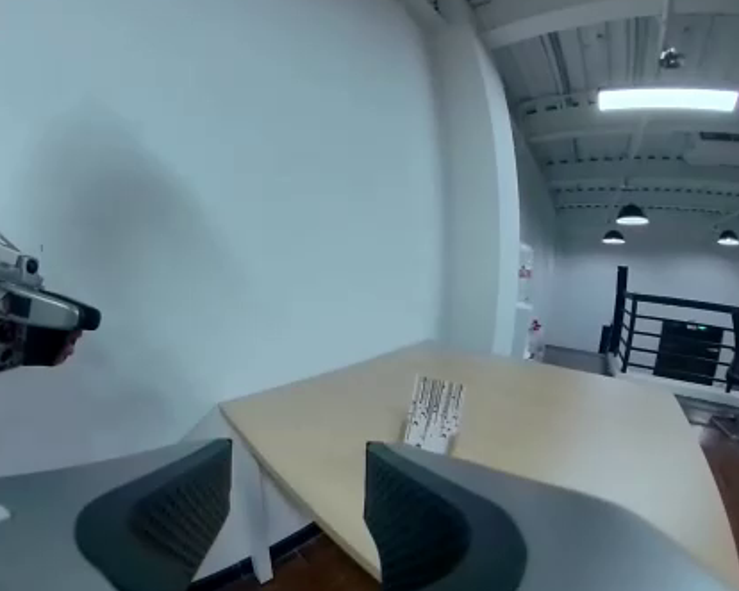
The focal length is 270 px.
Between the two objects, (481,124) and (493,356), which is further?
(481,124)

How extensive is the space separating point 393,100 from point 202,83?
32.76 inches

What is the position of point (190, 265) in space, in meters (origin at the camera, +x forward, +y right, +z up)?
(0.487, -0.375, 0.071)

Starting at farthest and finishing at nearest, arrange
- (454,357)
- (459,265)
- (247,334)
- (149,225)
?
(459,265)
(454,357)
(247,334)
(149,225)

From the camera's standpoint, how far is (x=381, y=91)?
997 mm

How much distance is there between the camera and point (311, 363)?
0.766m

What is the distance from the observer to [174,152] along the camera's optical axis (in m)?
0.444

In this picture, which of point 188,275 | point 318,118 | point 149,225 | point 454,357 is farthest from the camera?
point 454,357

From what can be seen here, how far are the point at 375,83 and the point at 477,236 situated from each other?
0.863m

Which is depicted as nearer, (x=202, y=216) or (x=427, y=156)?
(x=202, y=216)

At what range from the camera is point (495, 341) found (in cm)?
138.0

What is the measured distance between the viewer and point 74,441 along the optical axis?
0.918ft

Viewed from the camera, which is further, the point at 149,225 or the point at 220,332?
the point at 220,332

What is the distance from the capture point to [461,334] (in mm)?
1468

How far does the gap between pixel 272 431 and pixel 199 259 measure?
40.5 centimetres

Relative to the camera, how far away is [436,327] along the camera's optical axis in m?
1.377

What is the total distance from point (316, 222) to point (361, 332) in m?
0.401

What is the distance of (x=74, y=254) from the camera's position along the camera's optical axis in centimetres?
30.3

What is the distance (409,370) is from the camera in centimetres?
91.5

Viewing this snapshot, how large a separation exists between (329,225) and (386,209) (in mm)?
305

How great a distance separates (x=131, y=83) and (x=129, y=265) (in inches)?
16.35

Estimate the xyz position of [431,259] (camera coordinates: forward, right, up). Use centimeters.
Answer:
(129.7, 29.0, 16.6)

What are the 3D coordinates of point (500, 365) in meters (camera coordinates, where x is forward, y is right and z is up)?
(1.012, 0.506, -0.254)
